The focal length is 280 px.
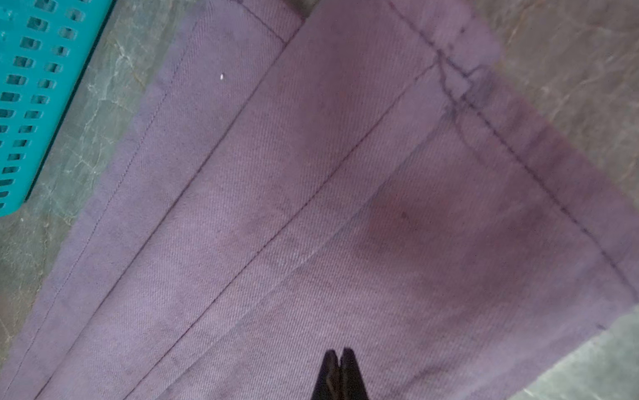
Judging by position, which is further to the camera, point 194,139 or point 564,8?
point 194,139

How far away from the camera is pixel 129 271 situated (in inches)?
7.14

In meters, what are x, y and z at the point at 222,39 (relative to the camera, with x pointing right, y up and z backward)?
(-0.049, 0.076, -0.148)

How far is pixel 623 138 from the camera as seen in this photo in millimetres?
92

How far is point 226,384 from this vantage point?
155 millimetres

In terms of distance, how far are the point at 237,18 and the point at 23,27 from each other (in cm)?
10.3

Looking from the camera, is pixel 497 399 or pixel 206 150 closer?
pixel 497 399

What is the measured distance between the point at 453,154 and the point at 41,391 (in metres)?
0.34

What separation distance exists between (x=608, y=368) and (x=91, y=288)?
283 millimetres

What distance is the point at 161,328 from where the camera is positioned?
0.560 ft

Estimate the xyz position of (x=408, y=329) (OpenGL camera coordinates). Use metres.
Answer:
(0.039, -0.053, -0.119)

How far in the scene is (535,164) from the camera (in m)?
0.10

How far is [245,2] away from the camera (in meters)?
0.14

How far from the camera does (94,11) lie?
0.546 ft

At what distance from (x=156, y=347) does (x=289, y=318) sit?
9.6 centimetres

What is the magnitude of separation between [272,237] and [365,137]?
0.201 ft

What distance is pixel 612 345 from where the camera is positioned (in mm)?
95

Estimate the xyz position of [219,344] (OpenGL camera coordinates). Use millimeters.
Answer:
(-55, -74, -155)

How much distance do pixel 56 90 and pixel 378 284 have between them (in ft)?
0.71

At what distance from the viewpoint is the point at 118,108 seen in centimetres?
18.2

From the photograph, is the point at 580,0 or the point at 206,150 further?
the point at 206,150
